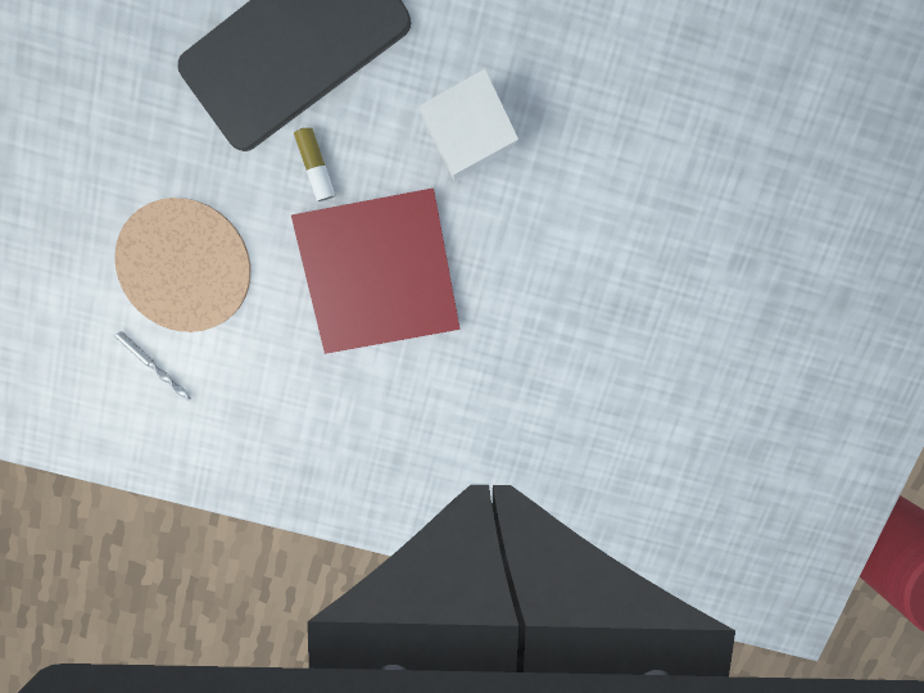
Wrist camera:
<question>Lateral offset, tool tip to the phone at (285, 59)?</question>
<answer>I need to move sideways to line up with the phone at (285, 59), and the move is 5.1 inches to the left.</answer>
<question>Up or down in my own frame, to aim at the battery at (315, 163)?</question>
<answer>For the fingers to point right at the battery at (315, 163), the wrist-cam view says move up.</answer>
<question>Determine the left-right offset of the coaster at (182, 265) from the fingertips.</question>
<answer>Compared with the fingertips, the coaster at (182, 265) sits off to the side by 8.7 inches to the left.</answer>
